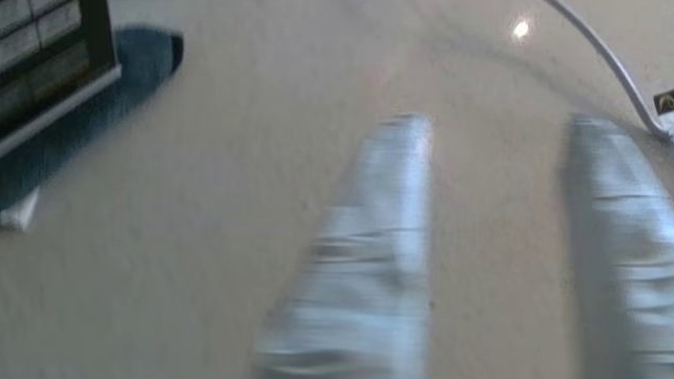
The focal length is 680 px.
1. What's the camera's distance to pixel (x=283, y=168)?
41.8 centimetres
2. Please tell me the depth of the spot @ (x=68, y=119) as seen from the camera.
38.7 centimetres
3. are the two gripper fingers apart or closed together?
they're apart, with a wide gap between them.
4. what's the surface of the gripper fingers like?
they're shiny with creases running across them.
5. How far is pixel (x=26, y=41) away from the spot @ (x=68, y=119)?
7.2 centimetres
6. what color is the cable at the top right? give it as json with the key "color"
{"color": "white"}
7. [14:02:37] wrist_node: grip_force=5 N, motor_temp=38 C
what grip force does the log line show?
5 N
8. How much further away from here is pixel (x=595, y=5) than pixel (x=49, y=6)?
21.6 centimetres
